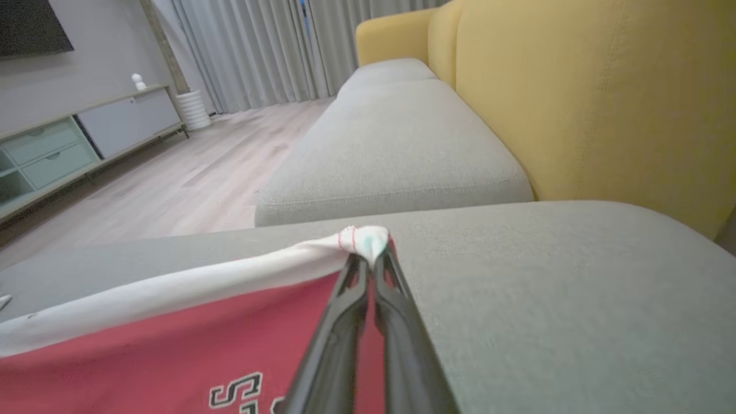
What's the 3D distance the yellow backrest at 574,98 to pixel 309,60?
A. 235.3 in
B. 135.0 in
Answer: B
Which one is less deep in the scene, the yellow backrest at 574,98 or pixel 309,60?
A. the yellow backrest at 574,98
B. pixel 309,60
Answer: A
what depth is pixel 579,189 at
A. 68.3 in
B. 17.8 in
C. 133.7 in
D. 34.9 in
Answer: B
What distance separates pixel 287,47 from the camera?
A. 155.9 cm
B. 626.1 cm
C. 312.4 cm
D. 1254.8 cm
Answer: C
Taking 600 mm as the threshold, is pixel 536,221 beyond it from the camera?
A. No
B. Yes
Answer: A
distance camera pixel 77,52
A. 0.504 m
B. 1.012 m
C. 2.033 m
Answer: C
